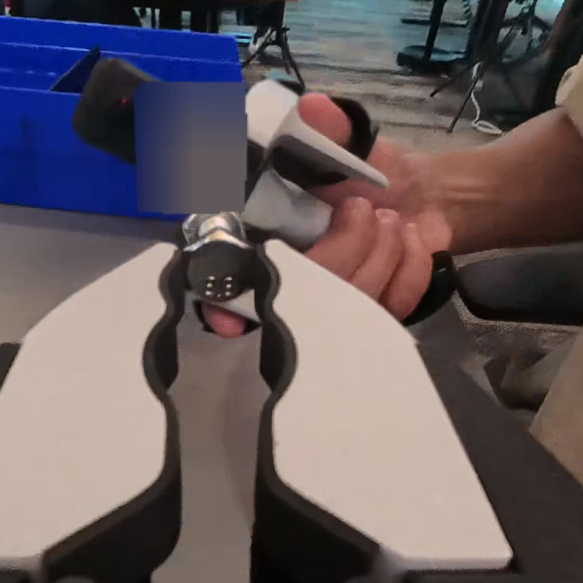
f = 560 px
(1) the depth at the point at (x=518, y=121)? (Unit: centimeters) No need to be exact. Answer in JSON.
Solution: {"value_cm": 303}
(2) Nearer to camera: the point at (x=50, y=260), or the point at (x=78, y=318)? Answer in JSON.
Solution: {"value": "point at (x=78, y=318)"}
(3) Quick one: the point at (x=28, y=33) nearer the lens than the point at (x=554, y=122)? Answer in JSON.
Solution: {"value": false}
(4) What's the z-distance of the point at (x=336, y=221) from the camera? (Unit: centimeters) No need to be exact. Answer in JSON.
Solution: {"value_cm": 25}
